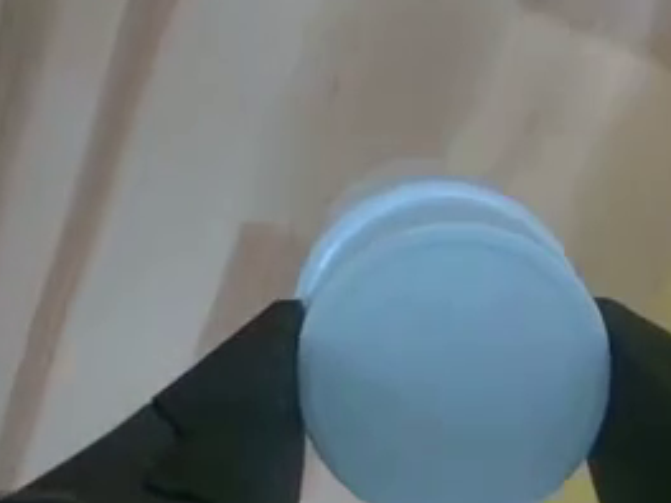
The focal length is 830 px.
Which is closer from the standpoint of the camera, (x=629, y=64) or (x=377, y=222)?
(x=377, y=222)

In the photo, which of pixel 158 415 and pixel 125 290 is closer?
pixel 158 415

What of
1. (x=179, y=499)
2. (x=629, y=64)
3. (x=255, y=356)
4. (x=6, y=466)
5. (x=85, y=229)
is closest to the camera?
(x=179, y=499)

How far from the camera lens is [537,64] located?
19.4cm

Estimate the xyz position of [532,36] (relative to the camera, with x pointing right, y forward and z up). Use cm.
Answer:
(4.7, 19.2, 5.1)

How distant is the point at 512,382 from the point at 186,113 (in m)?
0.134

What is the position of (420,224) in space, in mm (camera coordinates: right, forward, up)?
(10, 92, 3)

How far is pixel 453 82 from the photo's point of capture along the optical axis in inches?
7.76

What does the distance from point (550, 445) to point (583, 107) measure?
0.123 meters

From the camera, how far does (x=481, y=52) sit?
19.4 centimetres

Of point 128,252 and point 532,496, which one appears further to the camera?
point 128,252

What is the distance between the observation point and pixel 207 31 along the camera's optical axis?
0.197 m

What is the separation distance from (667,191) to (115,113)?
138 mm

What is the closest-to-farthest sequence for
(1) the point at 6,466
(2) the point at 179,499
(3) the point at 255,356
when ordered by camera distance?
(2) the point at 179,499 → (3) the point at 255,356 → (1) the point at 6,466

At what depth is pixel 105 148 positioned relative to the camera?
0.208 metres

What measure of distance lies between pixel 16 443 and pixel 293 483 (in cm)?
17.1

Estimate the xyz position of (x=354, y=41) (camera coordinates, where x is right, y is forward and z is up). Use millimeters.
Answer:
(5, 196, 50)

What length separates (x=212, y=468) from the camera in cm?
6.5

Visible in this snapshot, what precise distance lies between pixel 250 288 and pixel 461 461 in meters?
0.130

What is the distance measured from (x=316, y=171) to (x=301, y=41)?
32 millimetres

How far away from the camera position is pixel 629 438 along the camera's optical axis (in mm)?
86

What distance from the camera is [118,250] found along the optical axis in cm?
21.7

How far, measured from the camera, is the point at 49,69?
203 millimetres
